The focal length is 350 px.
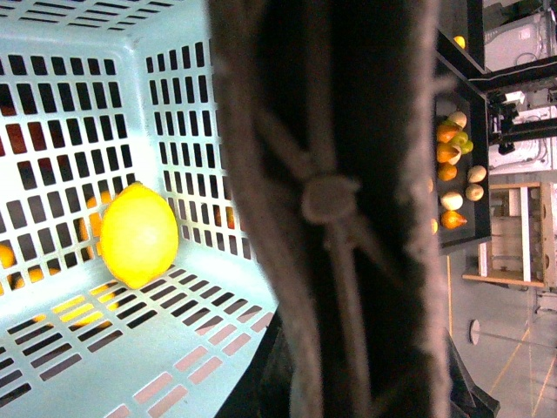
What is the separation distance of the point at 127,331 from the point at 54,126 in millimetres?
167

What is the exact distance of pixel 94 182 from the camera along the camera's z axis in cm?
29.2

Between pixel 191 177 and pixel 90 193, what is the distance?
86 millimetres

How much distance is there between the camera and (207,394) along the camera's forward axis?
0.682 feet

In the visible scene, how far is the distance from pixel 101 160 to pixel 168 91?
83 mm

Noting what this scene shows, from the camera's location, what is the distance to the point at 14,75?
0.242m

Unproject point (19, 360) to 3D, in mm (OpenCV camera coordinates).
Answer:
(-173, 98, 231)

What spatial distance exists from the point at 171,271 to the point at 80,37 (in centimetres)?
20.4

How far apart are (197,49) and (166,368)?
23.0cm

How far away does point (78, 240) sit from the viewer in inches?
11.51

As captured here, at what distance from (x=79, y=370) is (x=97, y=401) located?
0.106 feet

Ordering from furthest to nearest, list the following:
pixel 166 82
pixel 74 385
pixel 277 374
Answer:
pixel 166 82 > pixel 74 385 > pixel 277 374

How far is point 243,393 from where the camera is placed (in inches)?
2.89

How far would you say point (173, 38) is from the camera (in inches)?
10.55

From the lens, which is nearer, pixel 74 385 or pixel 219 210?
pixel 74 385

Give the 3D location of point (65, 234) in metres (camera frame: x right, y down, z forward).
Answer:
(-0.175, 0.017, 0.285)

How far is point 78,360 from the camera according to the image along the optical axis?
0.761 feet

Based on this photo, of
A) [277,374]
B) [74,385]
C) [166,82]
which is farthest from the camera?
[166,82]

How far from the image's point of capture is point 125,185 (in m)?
0.314

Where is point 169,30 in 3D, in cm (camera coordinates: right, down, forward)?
(-8.3, -14.1, 26.4)

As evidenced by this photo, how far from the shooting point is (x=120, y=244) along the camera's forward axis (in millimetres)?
286

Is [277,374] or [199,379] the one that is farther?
[199,379]
